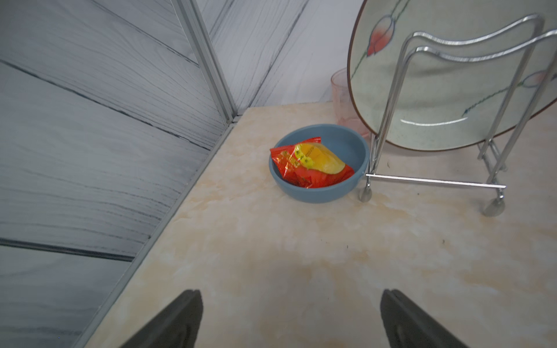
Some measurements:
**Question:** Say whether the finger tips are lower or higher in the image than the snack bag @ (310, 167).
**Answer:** lower

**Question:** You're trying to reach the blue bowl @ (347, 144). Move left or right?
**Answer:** right

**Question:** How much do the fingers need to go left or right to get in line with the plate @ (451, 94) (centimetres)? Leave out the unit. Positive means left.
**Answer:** -14.9

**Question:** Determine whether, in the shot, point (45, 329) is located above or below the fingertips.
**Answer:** below

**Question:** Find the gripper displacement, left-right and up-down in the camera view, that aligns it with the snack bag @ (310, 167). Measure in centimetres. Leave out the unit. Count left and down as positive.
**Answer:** -2.8, -0.6

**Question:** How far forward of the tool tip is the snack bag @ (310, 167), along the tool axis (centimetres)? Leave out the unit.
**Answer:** 13.8

